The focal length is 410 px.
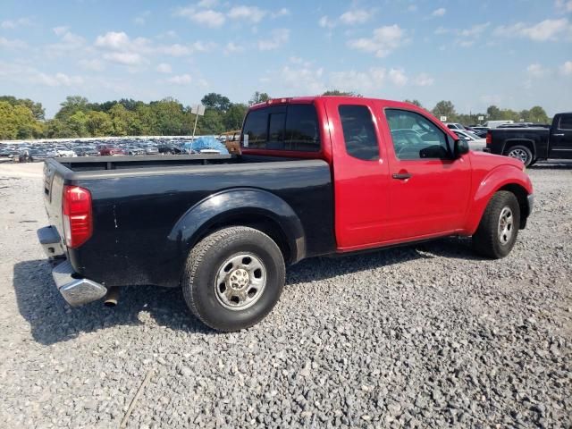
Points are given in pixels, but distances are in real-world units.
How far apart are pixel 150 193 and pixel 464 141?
3314 mm

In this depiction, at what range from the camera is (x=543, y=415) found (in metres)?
2.28

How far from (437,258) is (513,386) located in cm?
252

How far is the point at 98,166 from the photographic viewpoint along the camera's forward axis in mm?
4488

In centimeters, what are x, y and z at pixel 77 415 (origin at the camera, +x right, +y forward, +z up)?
(-122, 237, -117)

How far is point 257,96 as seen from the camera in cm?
4716

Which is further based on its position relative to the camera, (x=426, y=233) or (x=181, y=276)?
(x=426, y=233)

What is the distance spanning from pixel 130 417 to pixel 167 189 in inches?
57.8

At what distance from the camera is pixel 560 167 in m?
15.8

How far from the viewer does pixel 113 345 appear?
3098 millimetres

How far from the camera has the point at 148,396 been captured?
2525mm

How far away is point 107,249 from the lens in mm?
2814

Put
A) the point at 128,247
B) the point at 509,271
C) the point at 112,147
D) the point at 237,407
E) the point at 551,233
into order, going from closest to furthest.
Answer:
the point at 237,407 → the point at 128,247 → the point at 509,271 → the point at 551,233 → the point at 112,147

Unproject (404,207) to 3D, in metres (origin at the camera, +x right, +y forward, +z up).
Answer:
(1.17, 4.02, 0.07)

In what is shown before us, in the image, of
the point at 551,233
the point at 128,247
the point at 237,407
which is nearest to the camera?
the point at 237,407

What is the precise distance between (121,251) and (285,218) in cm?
128

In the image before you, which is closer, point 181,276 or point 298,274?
point 181,276

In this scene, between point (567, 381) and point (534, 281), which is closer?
point (567, 381)

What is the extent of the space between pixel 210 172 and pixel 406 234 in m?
2.15

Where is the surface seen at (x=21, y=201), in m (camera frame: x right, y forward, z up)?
(-6.38, 9.80, 0.31)

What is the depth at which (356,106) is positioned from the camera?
3.90 meters

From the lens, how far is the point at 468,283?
4.14 m

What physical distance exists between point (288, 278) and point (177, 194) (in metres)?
1.86
